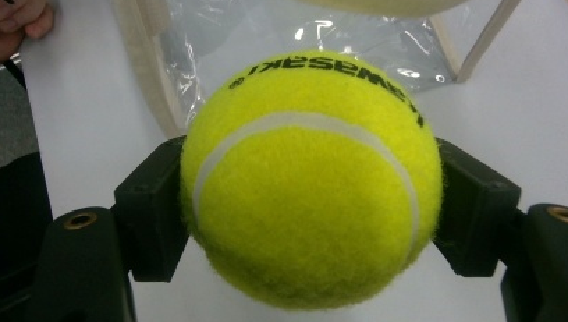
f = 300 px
* **camera-to-surface at x=220, y=213 distance (inches):** 2.7
* **closest to lens, the surface at x=20, y=128 or the yellow tennis ball @ x=309, y=177:** yellow tennis ball @ x=309, y=177
* **more remote of the surface at x=416, y=57 and the surface at x=428, y=186:** surface at x=416, y=57
* **the surface at x=323, y=113 camera range (inches):** 2.5
* **3D dist the surface at x=323, y=113 to the yellow tennis ball @ x=309, y=177 (inches):** 0.5
